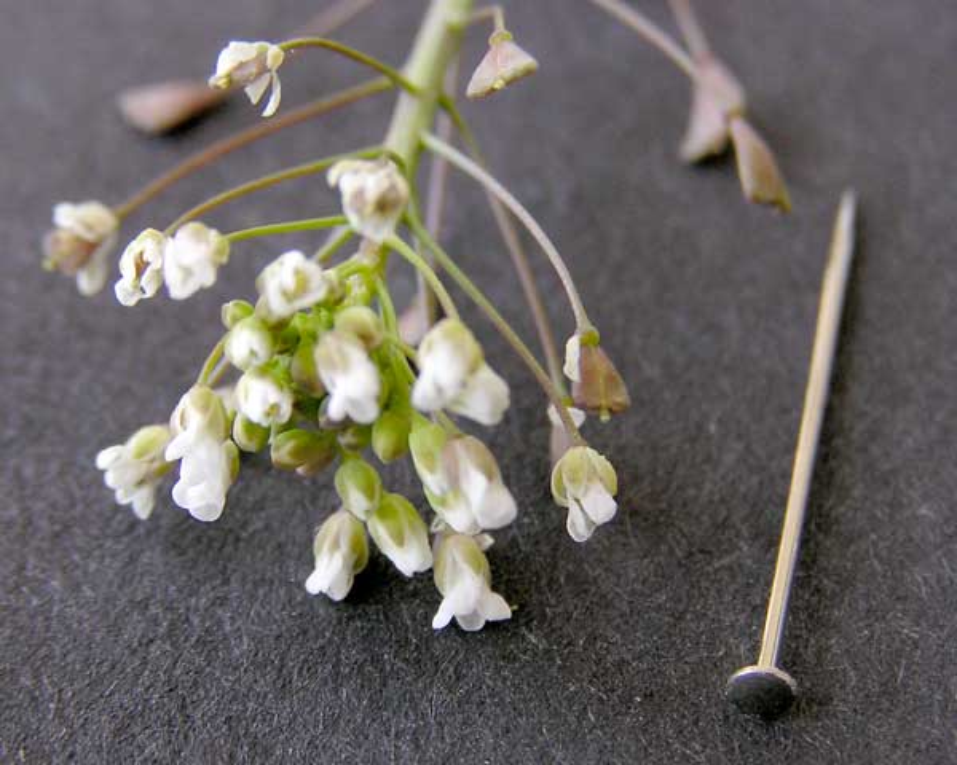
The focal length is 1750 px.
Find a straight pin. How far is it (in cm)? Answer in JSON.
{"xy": [764, 673], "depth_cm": 5.9}
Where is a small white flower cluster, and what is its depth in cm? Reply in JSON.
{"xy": [171, 263], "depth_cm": 5.4}
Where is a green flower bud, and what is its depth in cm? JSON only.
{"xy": [401, 534], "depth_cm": 5.6}
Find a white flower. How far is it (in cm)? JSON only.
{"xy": [201, 453], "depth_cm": 5.5}
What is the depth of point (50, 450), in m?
0.068
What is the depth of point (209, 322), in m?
0.072
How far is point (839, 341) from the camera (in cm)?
7.1
